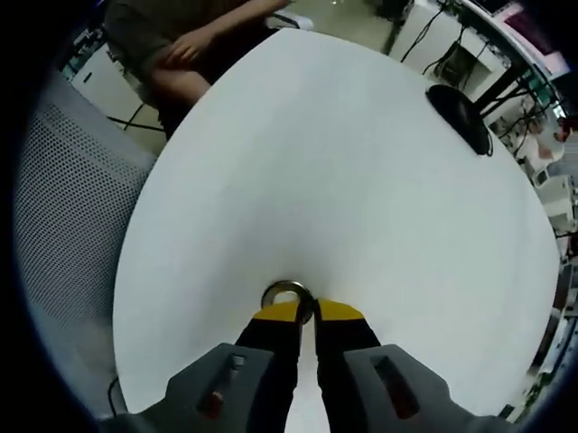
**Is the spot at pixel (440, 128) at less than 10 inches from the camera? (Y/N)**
Y

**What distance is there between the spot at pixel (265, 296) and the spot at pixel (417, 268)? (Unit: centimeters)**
~12.2 centimeters

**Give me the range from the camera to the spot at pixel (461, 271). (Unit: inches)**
~5.3 inches

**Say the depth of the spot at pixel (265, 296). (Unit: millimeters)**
~122 millimeters

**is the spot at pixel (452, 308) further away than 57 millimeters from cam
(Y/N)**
Y

